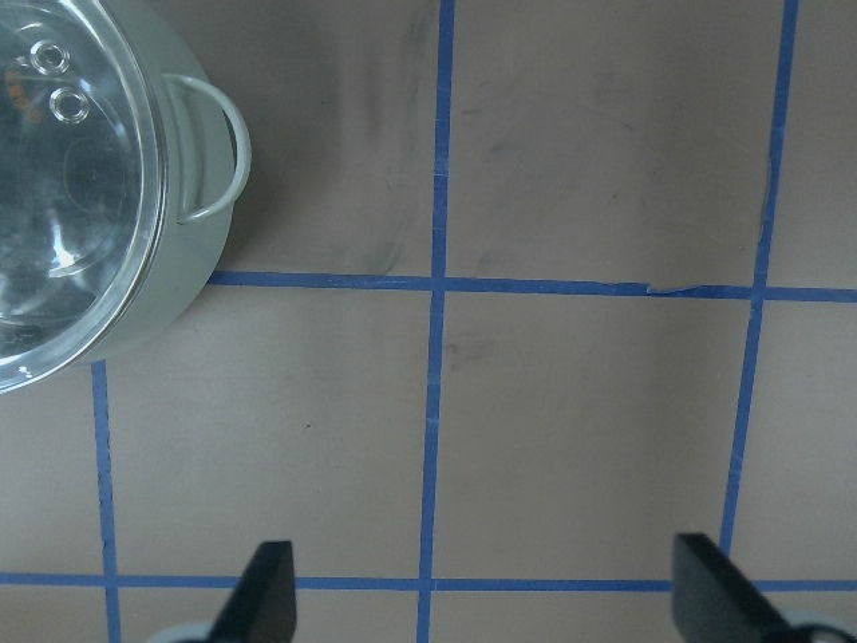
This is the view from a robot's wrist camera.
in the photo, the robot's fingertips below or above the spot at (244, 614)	Above.
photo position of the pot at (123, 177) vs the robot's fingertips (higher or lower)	Higher.
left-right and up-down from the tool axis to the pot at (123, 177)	8.0 inches left / 5.0 inches up.
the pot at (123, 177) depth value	15.0 inches.
